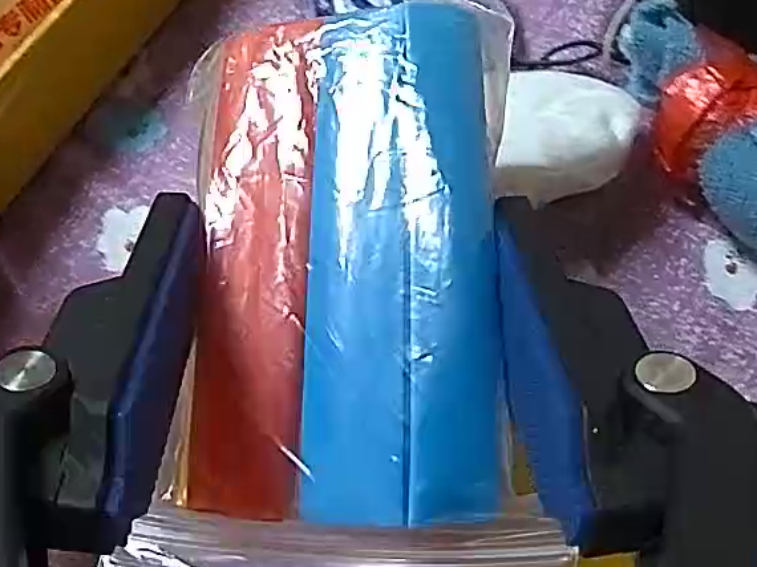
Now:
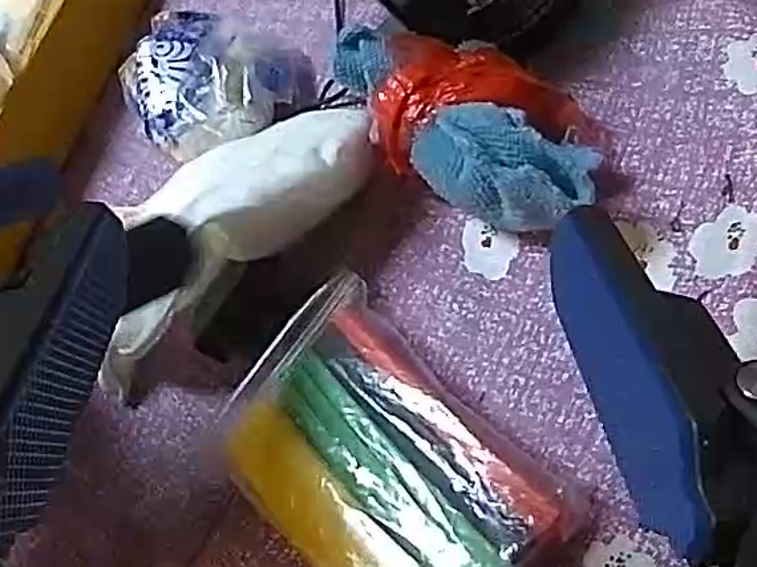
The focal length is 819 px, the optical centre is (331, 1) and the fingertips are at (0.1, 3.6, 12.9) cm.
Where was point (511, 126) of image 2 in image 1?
out of view
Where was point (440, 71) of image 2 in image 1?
[748, 77]
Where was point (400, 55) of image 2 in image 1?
[707, 47]
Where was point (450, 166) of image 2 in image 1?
[754, 181]
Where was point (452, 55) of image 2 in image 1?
[750, 64]
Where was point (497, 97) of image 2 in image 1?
out of view
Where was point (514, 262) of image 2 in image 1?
out of view
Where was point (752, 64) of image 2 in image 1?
out of view
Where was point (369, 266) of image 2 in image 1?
[596, 261]
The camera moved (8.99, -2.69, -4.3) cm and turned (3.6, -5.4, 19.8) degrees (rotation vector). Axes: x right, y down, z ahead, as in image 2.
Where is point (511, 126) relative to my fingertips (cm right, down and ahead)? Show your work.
Same point in image 1: out of view, so can't triangulate
Depth by eye ≈ 18.3 cm
Right of the camera = (x - centre x) · depth / focal length = (511 - 331) · 18.3 / 819 = 4.0 cm
Down from the camera = (y - centre y) · depth / focal length = (126 - 1) · 18.3 / 819 = 2.8 cm
Offset = (right, down, depth) - fingertips = (4.0, 2.8, 18.3) - (0.1, 3.6, 12.9) = (3.9, -0.8, 5.4) cm
Would the fingertips close on that exact spot? no
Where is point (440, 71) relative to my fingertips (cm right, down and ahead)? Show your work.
Same point in image 1: (748, 77)
Lens distortion: too large to triangulate
Depth by eye ≈ 20.8 cm
Right of the camera = (x - centre x) · depth / focal length = (440 - 331) · 20.8 / 819 = 2.8 cm
Down from the camera = (y - centre y) · depth / focal length = (71 - 1) · 20.8 / 819 = 1.8 cm
Offset = (right, down, depth) - fingertips = (2.8, 1.8, 20.8) - (0.1, 3.6, 12.9) = (2.7, -1.8, 7.9) cm
Would the fingertips close on that exact spot? no
